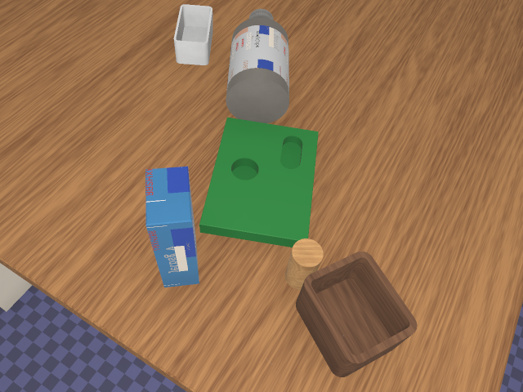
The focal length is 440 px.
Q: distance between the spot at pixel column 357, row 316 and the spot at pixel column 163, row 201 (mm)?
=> 190
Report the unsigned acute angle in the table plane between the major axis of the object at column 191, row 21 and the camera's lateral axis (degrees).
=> 89
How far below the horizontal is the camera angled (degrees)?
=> 56
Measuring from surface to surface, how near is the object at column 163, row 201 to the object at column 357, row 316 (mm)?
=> 84
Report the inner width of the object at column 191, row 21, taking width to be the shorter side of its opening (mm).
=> 35
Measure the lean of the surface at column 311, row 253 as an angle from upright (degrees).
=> 90
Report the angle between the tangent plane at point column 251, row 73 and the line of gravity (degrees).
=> 74
